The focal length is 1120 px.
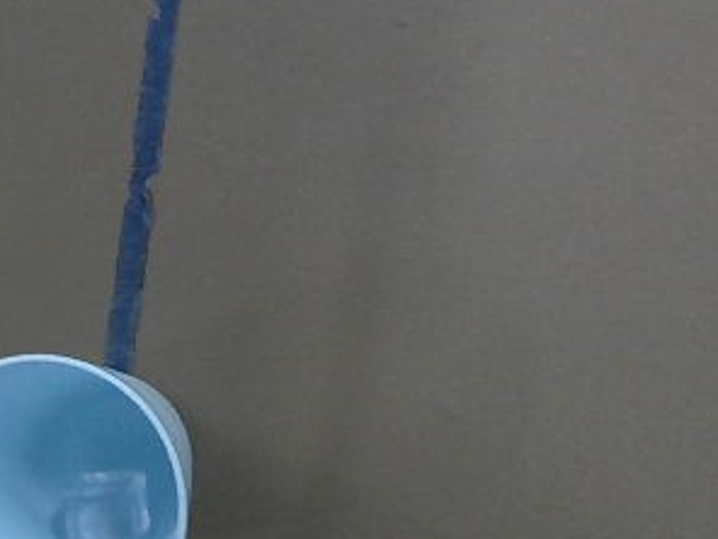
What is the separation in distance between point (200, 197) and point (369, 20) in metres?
0.08

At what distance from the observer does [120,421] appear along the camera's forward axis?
358 mm

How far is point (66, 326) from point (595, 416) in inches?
6.73

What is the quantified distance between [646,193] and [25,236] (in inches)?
7.95

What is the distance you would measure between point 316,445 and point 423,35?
0.14 metres

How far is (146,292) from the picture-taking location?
366 millimetres

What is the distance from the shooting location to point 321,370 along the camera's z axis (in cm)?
36.6

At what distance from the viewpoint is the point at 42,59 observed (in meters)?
0.37

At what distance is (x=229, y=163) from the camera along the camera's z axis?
367 mm

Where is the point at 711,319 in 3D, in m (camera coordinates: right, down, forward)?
(0.108, 0.015, 0.366)

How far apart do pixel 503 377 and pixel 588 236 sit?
52mm

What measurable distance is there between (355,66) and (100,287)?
11.2cm

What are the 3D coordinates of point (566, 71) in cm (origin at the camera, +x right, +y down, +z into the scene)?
(6.6, -6.4, 36.8)

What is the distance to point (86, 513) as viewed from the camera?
1.173 feet

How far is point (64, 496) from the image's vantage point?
358 millimetres

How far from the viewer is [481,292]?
1.202 ft

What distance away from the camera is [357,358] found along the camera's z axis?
1.200ft

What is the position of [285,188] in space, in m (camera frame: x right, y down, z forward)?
(-0.024, -0.027, 0.367)
